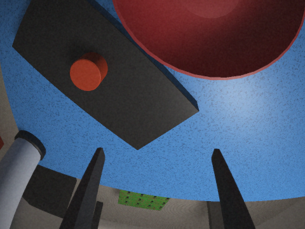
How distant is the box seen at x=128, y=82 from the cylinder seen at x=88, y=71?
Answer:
around 5.2 cm
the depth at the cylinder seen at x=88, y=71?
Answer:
around 16.3 cm
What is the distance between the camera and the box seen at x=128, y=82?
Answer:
around 19.7 cm
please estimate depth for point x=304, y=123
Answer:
around 24.2 cm
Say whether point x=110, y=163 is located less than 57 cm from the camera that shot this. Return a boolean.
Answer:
true
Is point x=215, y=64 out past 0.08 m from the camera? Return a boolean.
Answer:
true
